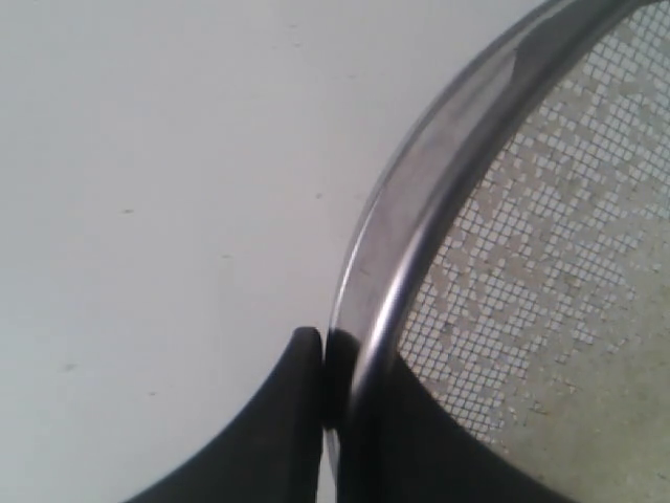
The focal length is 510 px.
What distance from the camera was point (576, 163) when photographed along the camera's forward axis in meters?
0.122

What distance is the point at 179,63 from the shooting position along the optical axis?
26.1 centimetres

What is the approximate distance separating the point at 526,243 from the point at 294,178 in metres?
0.160

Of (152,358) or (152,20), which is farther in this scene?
(152,20)

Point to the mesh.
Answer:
[543, 209]

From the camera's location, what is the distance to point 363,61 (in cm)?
28.8

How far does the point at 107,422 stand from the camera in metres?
0.230

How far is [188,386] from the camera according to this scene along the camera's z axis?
0.789 ft

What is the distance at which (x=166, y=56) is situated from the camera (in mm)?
260

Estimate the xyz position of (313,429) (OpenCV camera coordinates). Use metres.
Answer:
(-0.003, 0.030, 0.076)

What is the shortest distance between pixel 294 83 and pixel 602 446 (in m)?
0.213

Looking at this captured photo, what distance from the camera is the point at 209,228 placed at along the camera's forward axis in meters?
0.252

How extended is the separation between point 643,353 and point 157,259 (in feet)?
0.647

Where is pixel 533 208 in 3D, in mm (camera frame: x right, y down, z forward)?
(47, -5, 122)

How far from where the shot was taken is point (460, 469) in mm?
65

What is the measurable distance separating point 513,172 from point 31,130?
0.217 metres

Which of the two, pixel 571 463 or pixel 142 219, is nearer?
pixel 571 463

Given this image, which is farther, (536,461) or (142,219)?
(142,219)
